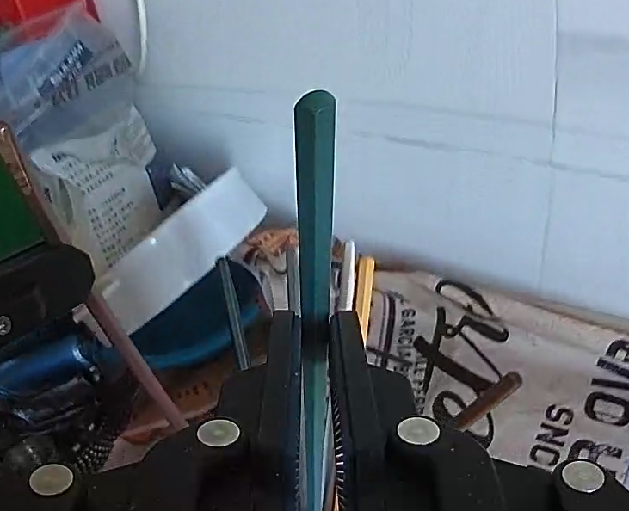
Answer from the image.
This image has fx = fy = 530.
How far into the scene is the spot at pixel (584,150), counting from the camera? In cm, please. 30.2 centimeters.
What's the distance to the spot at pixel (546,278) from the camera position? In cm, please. Depth: 38.5 centimeters.
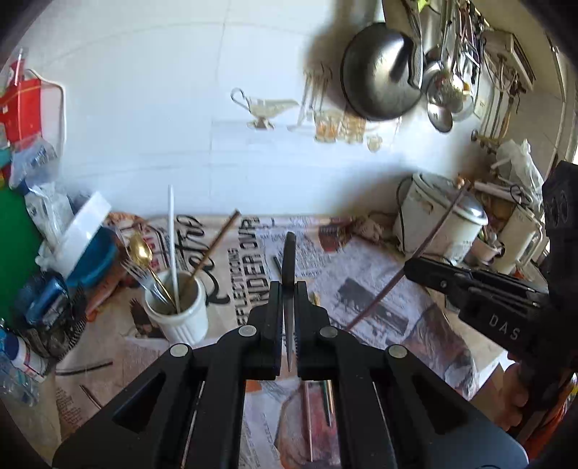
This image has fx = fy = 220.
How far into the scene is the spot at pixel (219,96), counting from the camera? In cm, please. 33.7 centimeters.
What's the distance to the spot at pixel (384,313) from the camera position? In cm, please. Depth: 40.3 centimeters.
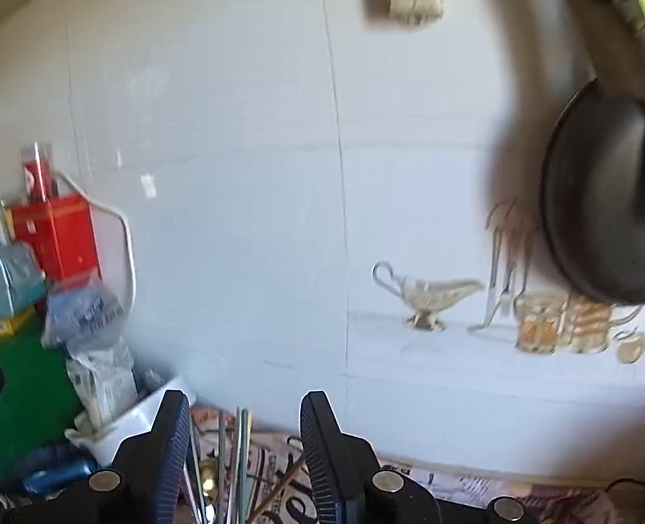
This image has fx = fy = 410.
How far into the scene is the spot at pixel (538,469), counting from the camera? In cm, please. 47.3 centimeters.
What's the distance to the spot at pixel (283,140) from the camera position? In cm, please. Depth: 47.0 centimeters.
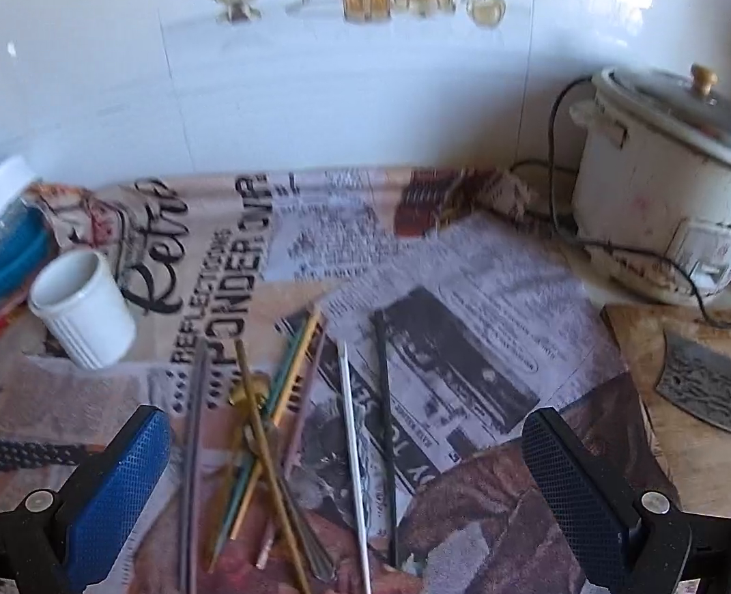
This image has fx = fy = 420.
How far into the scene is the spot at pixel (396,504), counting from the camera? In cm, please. 27.7 centimeters.
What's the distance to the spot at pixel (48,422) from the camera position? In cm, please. Depth: 31.1 centimeters.
